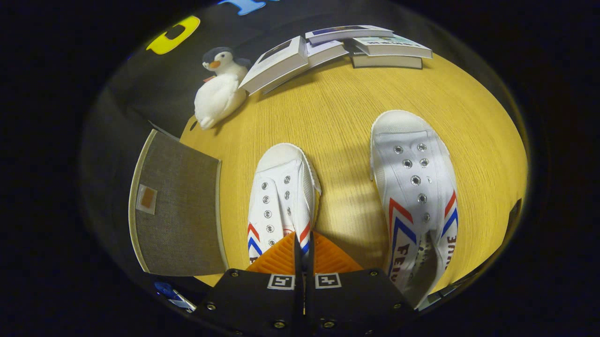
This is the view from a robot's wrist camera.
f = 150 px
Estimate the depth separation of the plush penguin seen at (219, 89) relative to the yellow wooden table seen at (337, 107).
Approximately 6.1 cm.
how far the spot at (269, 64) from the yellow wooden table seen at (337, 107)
Approximately 18.8 cm.
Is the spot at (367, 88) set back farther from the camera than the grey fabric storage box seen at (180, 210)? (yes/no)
Yes.
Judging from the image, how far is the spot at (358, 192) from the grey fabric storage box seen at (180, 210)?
Approximately 26.5 cm.
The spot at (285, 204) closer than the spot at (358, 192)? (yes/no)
Yes.
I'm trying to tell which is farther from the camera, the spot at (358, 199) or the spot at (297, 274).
The spot at (358, 199).
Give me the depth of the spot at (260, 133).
Approximately 28.2 cm.
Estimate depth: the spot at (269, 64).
Approximately 23.6 cm.
